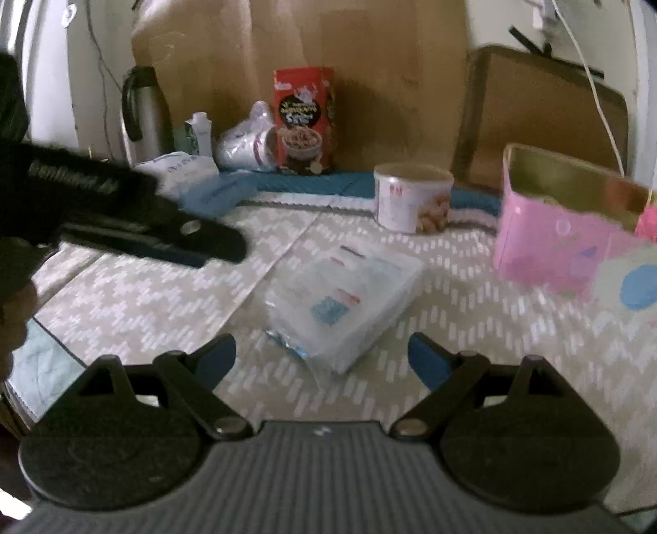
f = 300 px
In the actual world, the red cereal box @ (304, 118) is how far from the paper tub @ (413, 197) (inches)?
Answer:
Approximately 10.5 in.
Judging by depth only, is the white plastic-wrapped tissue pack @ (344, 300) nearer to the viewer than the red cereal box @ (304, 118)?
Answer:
Yep.
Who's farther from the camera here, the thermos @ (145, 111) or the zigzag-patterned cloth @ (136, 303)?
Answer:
The thermos.
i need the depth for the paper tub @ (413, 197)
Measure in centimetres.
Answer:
Approximately 26.4 cm.
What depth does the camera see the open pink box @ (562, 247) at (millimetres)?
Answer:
Approximately 173 mm.
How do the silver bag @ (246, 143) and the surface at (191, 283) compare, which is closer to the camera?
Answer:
The surface at (191, 283).
